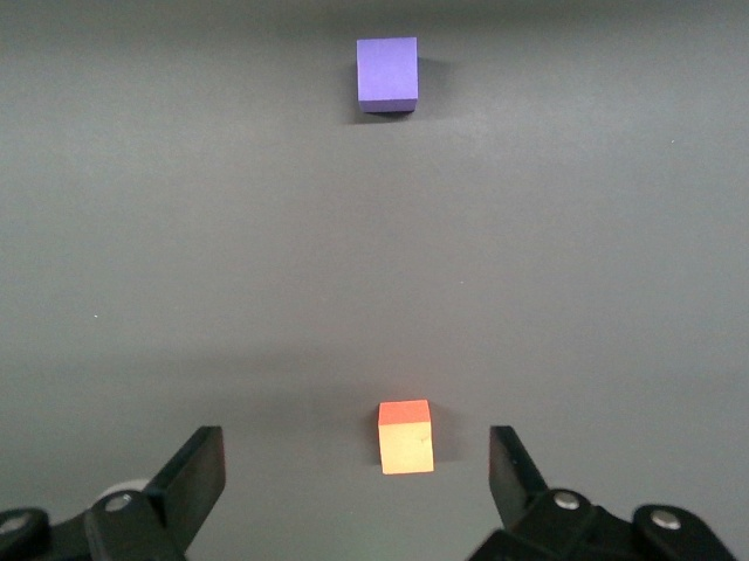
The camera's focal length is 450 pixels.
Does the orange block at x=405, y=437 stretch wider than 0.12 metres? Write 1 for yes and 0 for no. 0
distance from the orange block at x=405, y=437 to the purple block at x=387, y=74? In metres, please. 0.400 metres
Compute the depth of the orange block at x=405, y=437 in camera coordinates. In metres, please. 0.527 metres
